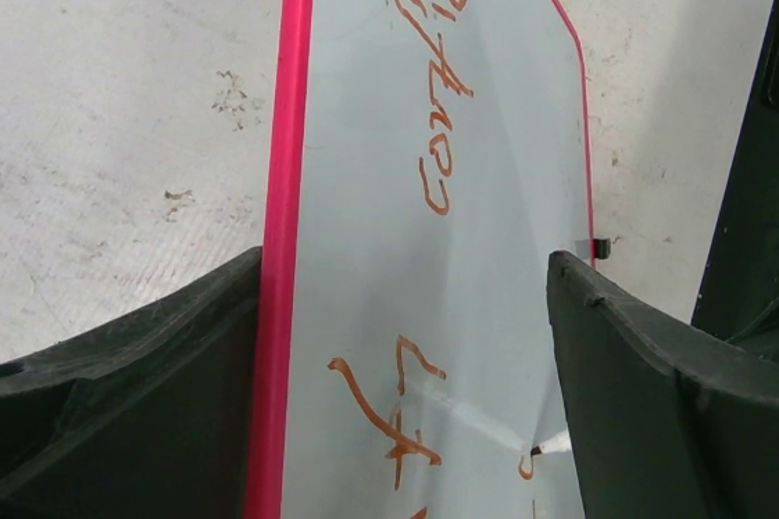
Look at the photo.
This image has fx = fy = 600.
(1) Would taping a card over the right half of the image leave the marker at (545, 448) mostly uncovered?
Solution: no
(2) Tapping the marker at (545, 448) on its left edge sends it which way, toward the centre or away from the centre of the image?
Solution: away from the centre
